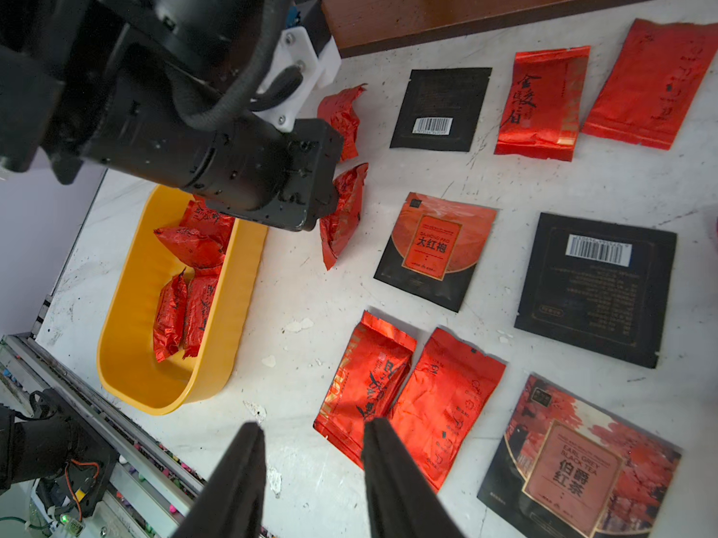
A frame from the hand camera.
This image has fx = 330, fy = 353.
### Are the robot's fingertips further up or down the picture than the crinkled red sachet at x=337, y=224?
Down.

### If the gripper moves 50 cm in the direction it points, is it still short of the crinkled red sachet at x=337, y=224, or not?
Nope.

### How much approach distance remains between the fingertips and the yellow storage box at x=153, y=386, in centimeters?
20.2 cm.

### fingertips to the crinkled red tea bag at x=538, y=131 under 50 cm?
Yep.

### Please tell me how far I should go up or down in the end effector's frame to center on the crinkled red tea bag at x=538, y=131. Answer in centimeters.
5.1 cm up.

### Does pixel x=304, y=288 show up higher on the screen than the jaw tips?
Yep.

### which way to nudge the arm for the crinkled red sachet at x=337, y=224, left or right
Right.

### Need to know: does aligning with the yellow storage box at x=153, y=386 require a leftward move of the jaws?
Yep.

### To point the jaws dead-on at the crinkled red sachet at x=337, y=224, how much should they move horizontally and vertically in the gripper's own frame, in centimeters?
2.3 cm right, 3.1 cm down.

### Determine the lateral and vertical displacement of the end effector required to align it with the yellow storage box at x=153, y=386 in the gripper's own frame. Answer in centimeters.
18.0 cm left, 20.4 cm down.

